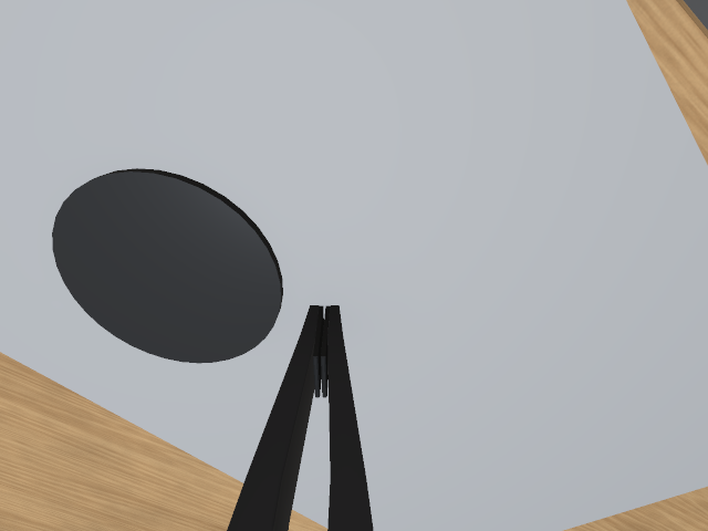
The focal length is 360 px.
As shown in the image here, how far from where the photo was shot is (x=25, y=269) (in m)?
0.15

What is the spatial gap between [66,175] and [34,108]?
0.89 inches

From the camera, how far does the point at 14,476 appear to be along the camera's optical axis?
246mm

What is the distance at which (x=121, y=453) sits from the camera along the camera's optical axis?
22.4 cm

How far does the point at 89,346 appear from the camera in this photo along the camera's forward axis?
6.93 inches

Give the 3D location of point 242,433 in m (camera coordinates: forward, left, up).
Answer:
(0.206, 0.064, -0.097)

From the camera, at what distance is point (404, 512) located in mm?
242

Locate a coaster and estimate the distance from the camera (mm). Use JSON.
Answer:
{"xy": [168, 266], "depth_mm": 144}

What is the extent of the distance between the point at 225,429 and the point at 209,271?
111mm

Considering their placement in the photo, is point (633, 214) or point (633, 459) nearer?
point (633, 214)

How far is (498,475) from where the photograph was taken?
0.701 feet

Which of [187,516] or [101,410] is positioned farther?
[187,516]

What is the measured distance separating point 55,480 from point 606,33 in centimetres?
37.8

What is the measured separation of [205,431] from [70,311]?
9.7cm

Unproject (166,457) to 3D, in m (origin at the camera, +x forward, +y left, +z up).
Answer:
(0.224, 0.117, -0.120)

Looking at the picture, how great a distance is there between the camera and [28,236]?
0.476ft

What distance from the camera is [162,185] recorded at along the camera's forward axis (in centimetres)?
12.7

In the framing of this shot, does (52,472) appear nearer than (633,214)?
No
